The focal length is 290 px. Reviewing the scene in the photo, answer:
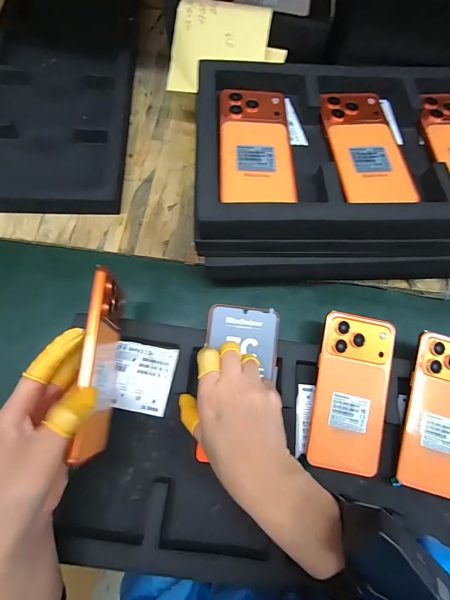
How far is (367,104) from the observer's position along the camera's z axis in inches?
13.24

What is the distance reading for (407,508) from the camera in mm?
291

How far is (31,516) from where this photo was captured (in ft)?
0.646

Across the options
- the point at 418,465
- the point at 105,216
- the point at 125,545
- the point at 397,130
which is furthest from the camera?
the point at 105,216

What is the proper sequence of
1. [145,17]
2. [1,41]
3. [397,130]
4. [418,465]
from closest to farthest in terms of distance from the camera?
[418,465] → [397,130] → [1,41] → [145,17]

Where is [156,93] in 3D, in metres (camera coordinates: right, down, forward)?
(-0.116, -0.347, 0.487)

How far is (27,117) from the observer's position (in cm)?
43.2

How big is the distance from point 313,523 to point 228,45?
1.703ft

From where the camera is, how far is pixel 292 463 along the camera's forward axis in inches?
9.12

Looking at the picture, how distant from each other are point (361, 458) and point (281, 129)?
0.363 meters

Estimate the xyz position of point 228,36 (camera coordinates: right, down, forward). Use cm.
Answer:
(0.4, -33.9, 37.3)

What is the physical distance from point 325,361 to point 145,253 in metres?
0.256

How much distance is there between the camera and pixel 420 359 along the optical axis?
0.322 m

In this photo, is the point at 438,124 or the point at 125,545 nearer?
the point at 125,545

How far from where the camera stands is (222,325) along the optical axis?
309 millimetres

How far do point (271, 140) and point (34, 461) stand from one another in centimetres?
34.6

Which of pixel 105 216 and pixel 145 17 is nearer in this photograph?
pixel 105 216

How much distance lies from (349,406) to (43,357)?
11.74 inches

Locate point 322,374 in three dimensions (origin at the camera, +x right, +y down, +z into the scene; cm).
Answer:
(10.6, 8.1, 31.4)

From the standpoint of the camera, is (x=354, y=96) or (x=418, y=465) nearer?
(x=418, y=465)

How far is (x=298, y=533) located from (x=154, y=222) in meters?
0.362

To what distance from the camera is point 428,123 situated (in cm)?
33.2

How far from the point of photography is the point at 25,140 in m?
0.424
